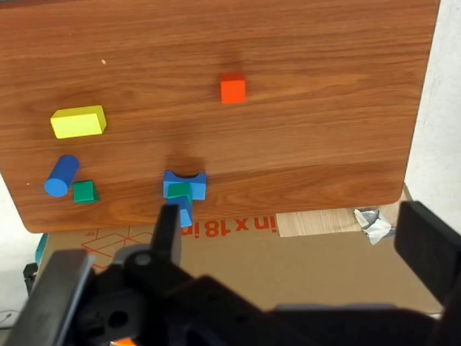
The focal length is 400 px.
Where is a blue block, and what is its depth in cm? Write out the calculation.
Pixel: (64, 173)
Opposite edges: (51, 195), (73, 156)
Apparent size = √((73 - 51)² + (195 - 156)²) = 45 px
Actual size ≈ 6.3 cm
Depth = focal length · actual size / apparent size = 400 · 6.3 / 45 = 56.0 cm
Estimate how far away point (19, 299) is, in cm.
183.4
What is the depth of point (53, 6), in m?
0.458
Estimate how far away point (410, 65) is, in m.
0.505
